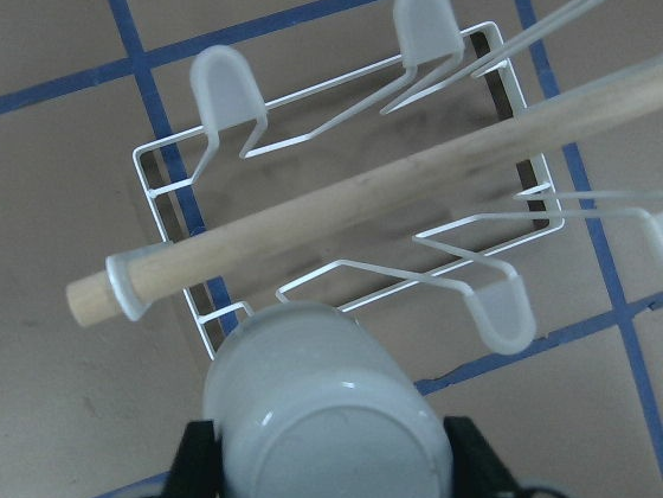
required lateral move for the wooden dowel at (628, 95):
Right.
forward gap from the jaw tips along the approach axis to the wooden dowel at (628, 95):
1.1 centimeters.
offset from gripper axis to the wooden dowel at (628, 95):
Right 9.0 centimeters; up 10.3 centimeters.
